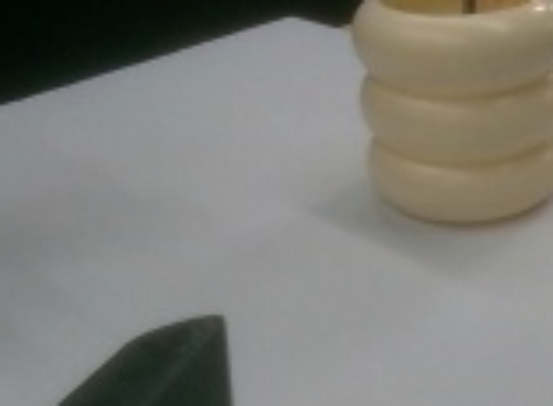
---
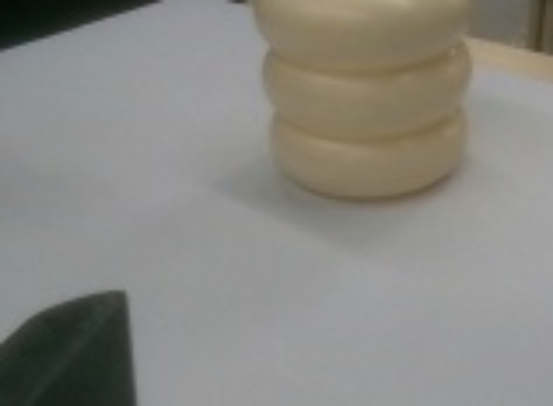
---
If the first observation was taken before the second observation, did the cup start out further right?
Yes

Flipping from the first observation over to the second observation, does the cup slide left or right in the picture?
Left

